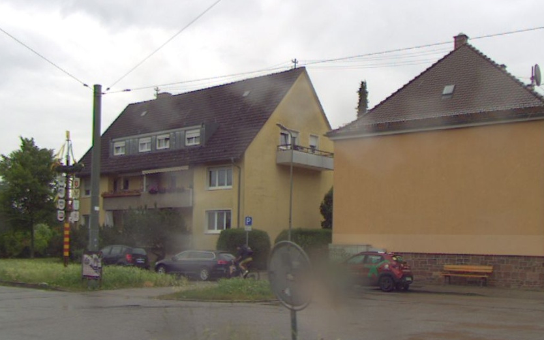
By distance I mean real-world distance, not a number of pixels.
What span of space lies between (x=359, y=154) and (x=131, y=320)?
21111mm

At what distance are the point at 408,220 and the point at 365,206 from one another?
7.24 feet

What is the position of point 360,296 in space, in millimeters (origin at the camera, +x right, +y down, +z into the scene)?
(2467, 3410, 17955)

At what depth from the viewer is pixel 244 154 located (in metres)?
41.0

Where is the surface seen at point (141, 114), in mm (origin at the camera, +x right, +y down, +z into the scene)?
(-10708, -4340, 52776)

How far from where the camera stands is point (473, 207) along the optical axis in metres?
27.8

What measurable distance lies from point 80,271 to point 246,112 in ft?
79.9

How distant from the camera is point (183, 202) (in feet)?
149

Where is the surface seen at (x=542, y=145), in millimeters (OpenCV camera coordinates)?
(10661, -882, 26550)

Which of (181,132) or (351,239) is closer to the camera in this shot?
(351,239)

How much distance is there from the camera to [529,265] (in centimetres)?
2642

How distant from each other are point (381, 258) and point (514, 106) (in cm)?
826

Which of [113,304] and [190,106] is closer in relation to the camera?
[113,304]

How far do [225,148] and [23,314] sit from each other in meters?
29.1

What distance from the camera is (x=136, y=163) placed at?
4631cm

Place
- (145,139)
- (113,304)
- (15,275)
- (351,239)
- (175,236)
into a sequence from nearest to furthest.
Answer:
(113,304) → (15,275) → (351,239) → (175,236) → (145,139)

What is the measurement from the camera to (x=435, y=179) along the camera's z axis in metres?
28.9

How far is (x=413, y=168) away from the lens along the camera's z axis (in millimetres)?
29543

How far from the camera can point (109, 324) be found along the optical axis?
10.8m

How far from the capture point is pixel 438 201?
28746mm

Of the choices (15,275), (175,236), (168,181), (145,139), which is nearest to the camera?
(15,275)

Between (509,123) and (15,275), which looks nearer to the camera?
(15,275)

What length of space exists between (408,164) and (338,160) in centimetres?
364
